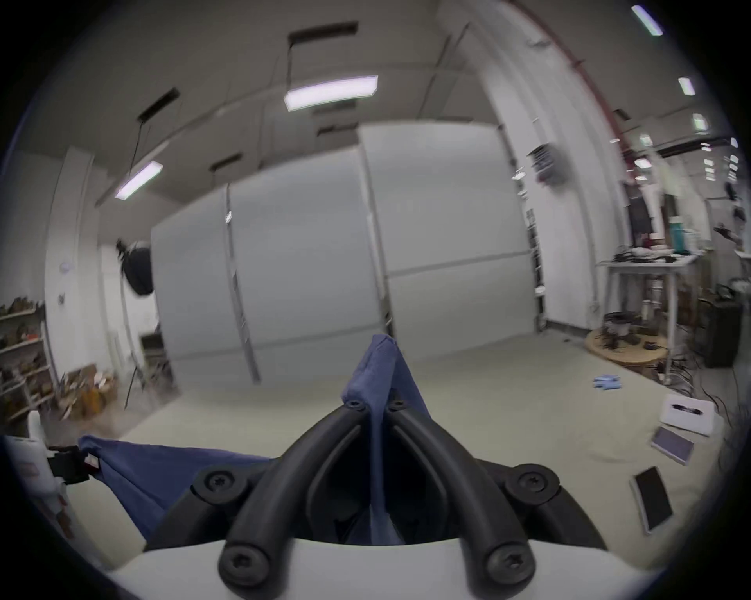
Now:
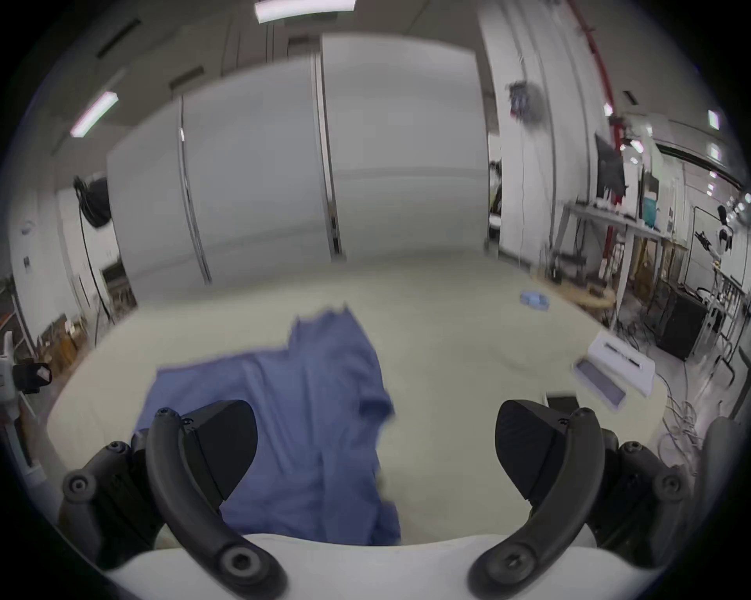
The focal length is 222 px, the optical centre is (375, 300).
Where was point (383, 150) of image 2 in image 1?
[431, 243]
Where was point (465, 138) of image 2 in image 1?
[503, 217]
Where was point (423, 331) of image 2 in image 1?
[521, 446]
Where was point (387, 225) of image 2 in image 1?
[442, 319]
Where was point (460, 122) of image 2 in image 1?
[497, 202]
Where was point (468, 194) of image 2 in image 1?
[514, 275]
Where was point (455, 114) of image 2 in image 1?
[491, 194]
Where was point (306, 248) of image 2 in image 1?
[362, 347]
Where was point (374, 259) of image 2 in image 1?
[440, 361]
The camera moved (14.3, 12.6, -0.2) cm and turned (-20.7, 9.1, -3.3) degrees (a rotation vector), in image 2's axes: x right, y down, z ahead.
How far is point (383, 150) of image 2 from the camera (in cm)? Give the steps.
Same point in image 1: (431, 243)
Lens distortion: too large to triangulate
Estimated depth: about 123.3 cm
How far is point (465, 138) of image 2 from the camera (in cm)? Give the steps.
Same point in image 1: (503, 217)
Lens distortion: too large to triangulate
Estimated depth: about 125.9 cm
